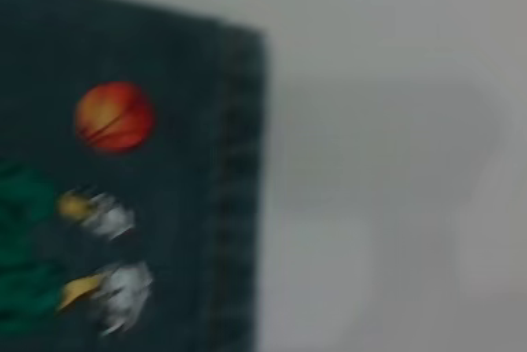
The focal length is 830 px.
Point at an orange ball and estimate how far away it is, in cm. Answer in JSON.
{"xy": [114, 113], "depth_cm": 31.4}
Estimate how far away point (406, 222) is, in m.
0.316
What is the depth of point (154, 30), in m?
0.333
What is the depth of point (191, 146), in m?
0.314
